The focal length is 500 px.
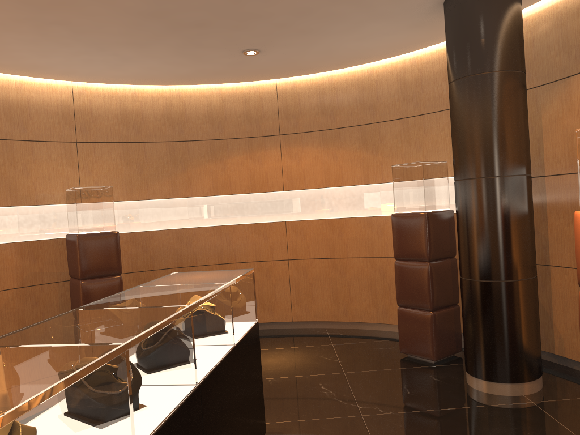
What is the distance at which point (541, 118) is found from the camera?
464 cm

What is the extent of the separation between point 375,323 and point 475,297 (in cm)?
232

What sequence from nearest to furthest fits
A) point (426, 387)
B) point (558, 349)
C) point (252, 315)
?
1. point (252, 315)
2. point (426, 387)
3. point (558, 349)

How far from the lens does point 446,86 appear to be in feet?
18.2

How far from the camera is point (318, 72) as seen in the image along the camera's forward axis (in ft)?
20.8

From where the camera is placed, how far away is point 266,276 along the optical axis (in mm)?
6747

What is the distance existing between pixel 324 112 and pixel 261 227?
171cm

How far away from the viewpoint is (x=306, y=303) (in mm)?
6669

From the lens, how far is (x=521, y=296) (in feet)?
13.2

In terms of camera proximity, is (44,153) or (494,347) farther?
(44,153)

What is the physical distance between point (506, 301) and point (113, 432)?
132 inches

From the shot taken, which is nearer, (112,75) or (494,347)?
(494,347)

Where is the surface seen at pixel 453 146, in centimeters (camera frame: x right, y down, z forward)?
(141, -61, 432)

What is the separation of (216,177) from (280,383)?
9.95 ft

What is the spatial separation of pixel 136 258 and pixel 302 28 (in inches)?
140

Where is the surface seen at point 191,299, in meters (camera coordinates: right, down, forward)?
(-0.48, 0.40, 2.45)

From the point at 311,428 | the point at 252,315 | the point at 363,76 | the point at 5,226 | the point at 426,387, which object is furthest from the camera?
the point at 363,76

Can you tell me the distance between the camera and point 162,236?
6.58 meters

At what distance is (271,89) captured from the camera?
666cm

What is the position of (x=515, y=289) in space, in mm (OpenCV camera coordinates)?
(1803, 578, 4022)

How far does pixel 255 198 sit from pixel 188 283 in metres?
3.77

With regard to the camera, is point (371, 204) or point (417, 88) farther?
point (371, 204)

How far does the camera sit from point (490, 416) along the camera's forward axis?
370cm
